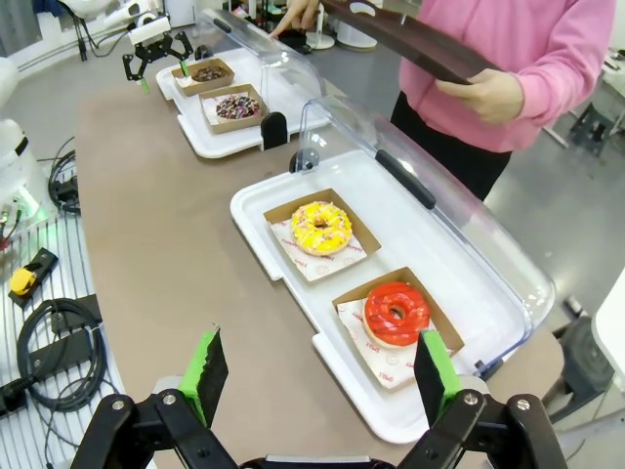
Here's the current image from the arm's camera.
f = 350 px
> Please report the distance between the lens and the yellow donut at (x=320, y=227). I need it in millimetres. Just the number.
542
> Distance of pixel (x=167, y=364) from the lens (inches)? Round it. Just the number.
17
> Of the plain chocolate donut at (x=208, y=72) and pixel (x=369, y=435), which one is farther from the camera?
plain chocolate donut at (x=208, y=72)
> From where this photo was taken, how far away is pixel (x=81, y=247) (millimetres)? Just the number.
688
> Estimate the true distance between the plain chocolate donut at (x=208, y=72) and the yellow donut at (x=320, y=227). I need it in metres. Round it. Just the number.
0.58
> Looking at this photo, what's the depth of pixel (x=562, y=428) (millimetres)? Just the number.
1154
